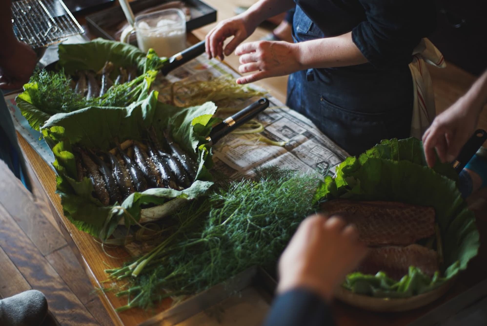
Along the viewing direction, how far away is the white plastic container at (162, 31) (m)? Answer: 1.722 metres
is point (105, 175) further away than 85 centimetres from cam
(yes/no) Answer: Yes
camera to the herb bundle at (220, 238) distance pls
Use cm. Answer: 112.3 centimetres
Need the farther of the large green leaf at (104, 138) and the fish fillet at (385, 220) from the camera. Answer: The large green leaf
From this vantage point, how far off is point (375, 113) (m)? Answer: 1.465 metres
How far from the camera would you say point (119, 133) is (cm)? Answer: 139.5 centimetres
